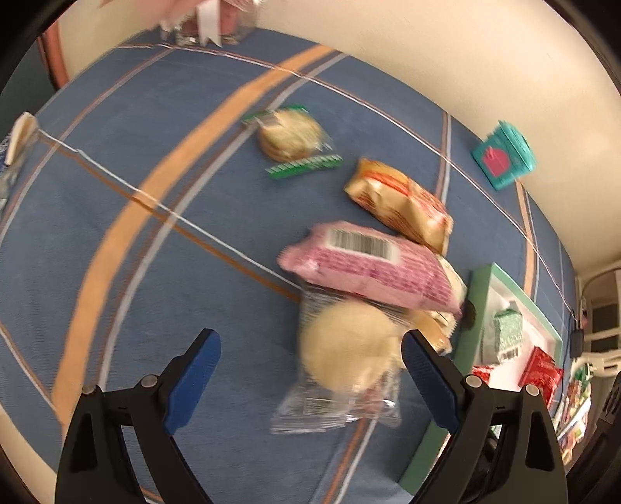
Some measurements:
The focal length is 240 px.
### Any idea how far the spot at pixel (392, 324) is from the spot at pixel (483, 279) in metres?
0.140 m

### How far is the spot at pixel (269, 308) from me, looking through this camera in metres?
0.153 m

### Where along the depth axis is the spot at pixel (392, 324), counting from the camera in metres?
0.118 m

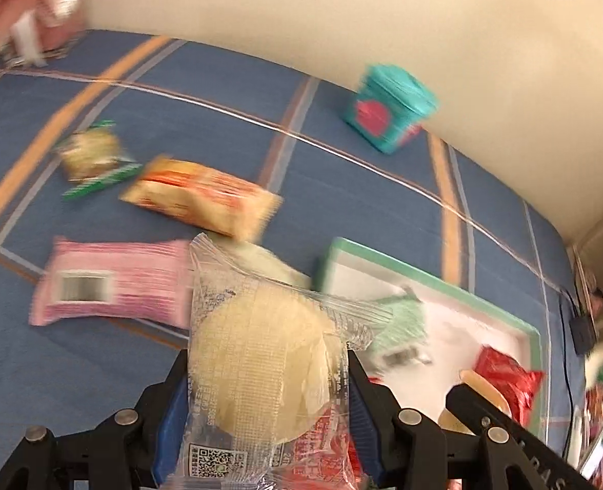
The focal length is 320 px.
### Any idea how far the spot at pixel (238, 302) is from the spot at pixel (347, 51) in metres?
0.443 m

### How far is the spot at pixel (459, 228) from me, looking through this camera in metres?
0.346 m

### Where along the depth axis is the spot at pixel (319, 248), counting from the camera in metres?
0.262 m

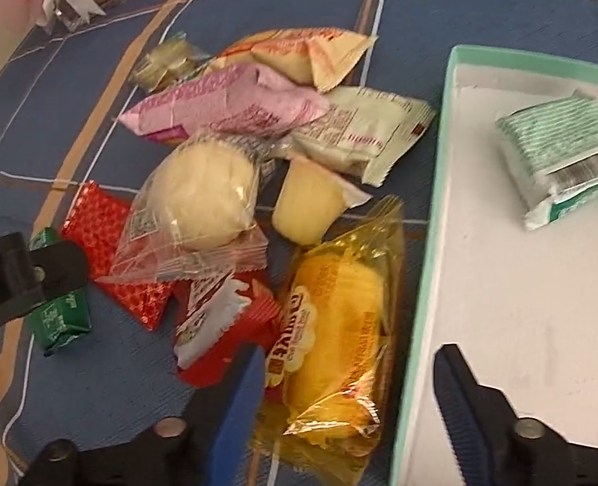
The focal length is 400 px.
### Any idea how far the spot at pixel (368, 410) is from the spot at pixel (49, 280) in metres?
0.121 m

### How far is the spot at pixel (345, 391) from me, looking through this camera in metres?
0.131 m

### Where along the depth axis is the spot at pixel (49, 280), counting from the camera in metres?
0.117 m

